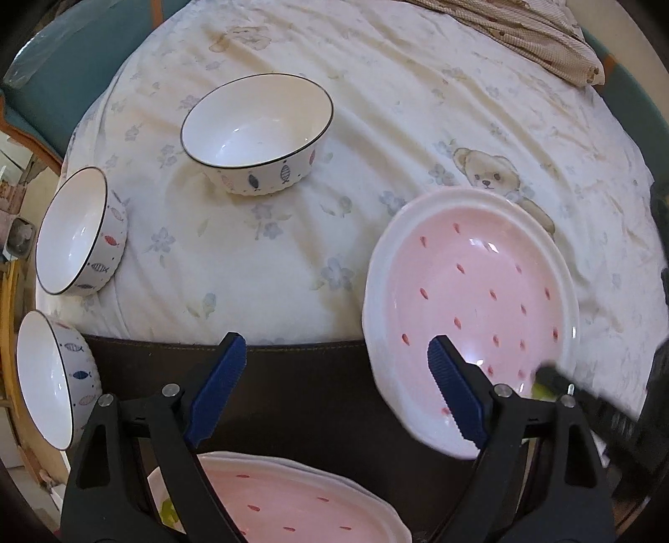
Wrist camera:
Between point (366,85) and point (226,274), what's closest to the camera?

That's point (226,274).

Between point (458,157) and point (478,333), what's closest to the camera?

That's point (478,333).

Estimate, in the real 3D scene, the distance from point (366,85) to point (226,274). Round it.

Roughly 23 centimetres.

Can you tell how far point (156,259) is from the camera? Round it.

Maybe 16 centimetres.

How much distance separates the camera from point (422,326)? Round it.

It's roughly 17 centimetres from the lens.

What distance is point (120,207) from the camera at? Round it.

Depth: 16 centimetres.

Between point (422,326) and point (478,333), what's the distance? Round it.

Straight line: 5 centimetres.

